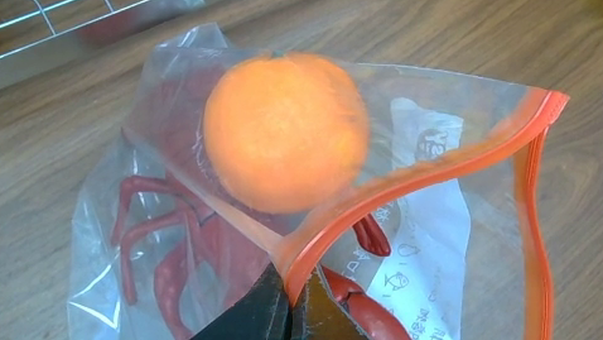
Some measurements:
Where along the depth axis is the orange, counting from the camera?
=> 0.200 meters
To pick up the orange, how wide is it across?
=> 0.072 meters
